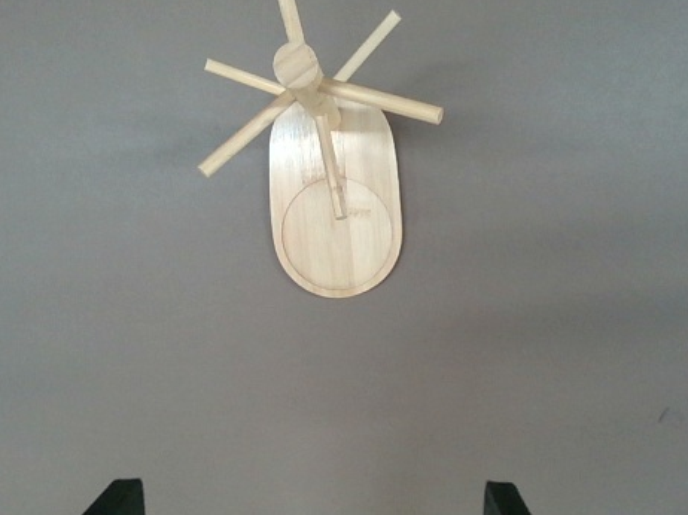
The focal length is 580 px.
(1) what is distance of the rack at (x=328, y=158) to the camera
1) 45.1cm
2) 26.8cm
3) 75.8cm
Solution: 1
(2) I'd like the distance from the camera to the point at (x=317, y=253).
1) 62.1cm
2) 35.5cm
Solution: 1
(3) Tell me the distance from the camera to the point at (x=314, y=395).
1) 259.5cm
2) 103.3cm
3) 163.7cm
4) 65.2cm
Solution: 4
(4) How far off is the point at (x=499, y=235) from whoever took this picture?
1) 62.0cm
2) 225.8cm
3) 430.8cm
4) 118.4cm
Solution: 1
